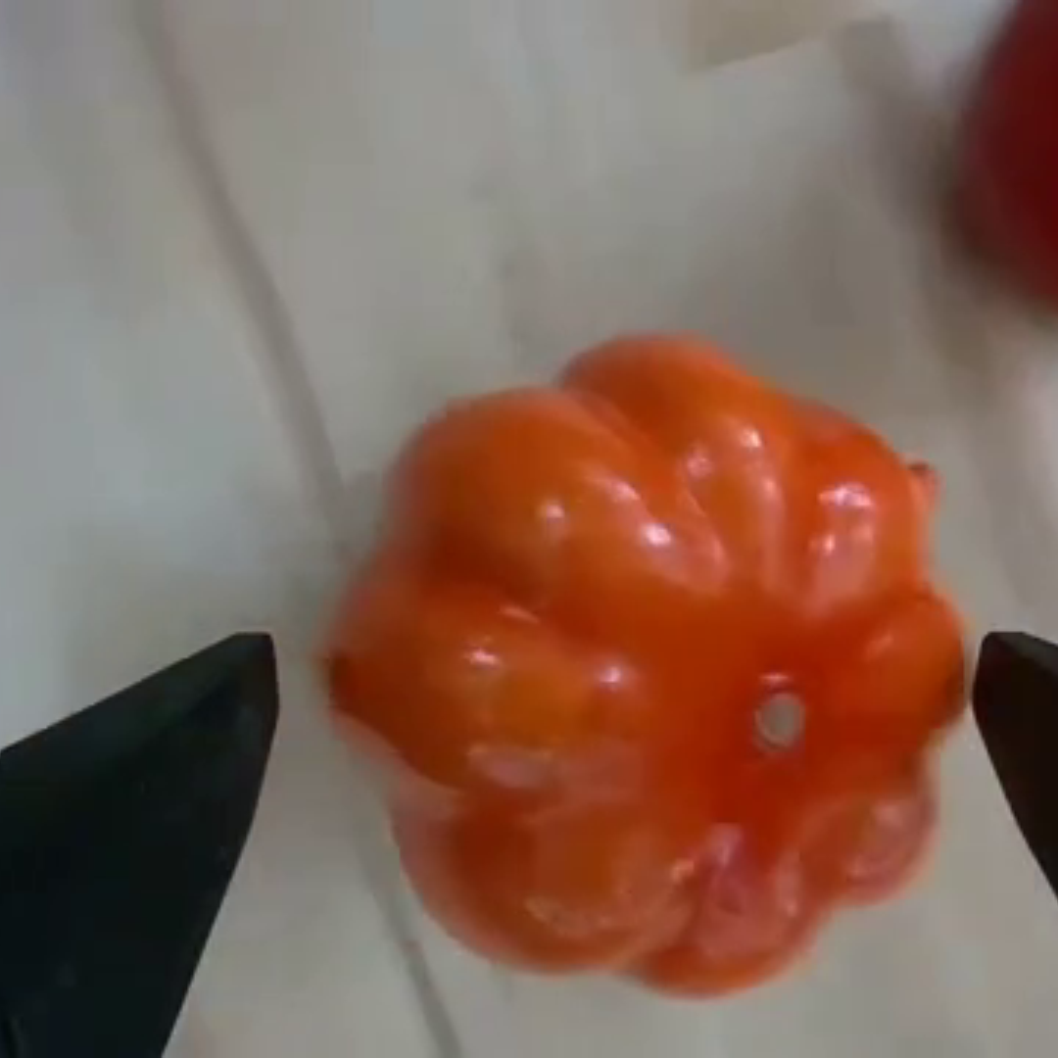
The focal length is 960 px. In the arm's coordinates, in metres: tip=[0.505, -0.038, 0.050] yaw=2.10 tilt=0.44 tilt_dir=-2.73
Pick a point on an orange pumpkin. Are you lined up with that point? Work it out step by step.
Orange pumpkin: pixel (645, 650)
Where the gripper would land: (651, 683)
Offset right in the image ≈ -0.002 m
Offset up in the image ≈ 0.004 m
Image right, in the arm's axes = (cos(yaw), sin(yaw)) = (cos(2.10), sin(2.10)) = (-0.505, 0.863)
Image up, in the arm's axes = (-sin(yaw), cos(yaw)) = (-0.863, -0.505)
Move = offset right × image right + offset up × image up = -0.002 × (-0.505, 0.863) + 0.004 × (-0.863, -0.505) = (-0.002, -0.004) m
Target = tip + move = (0.505, -0.038) + (-0.002, -0.004) = (0.503, -0.042) m
Distance to move = √((-0.002)² + (-0.004)²) = 0.004 m
Lined up (within 0.02 m)? 0.004 < 0.02, so yes
